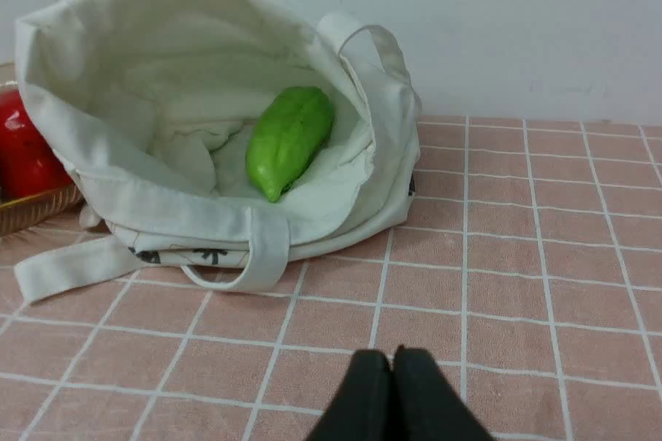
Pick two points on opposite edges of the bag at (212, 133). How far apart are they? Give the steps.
Real span ≈ 21.3 cm
Edges: (48, 142), (416, 122)
Span in pixels = sqrt((416 - 48)^2 + (142 - 122)^2) = 369 px
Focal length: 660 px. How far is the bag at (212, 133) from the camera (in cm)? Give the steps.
Depth = focal length * real span / span in pixels = 660 * 21.3 / 369 = 38.1 cm
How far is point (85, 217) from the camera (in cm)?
42.8
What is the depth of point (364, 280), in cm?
39.0
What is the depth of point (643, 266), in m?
0.404
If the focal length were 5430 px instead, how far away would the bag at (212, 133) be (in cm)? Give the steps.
Depth = focal length * real span / span in pixels = 5430 * 21.3 / 369 = 313.4 cm
